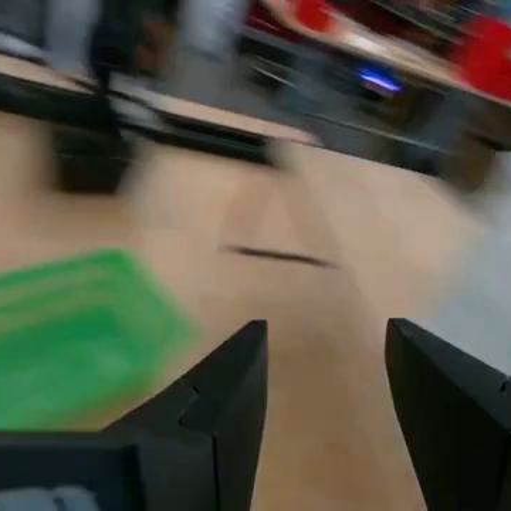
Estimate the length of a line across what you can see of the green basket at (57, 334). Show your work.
Actual size ≈ 11.3 cm
Opposite edges: (42, 264), (76, 413)
Size in the image = sqrt((76 - 42)^2 + (413 - 264)^2) = 153 px
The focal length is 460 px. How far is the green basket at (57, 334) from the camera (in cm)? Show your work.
Depth = focal length * actual size / size in the image = 460 * 11.3 / 153 = 34.0 cm
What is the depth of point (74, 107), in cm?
58.7
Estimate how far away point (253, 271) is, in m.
0.508
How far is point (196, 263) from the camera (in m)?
0.485
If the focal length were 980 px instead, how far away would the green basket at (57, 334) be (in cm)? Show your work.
Depth = focal length * actual size / size in the image = 980 * 11.3 / 153 = 72.4 cm
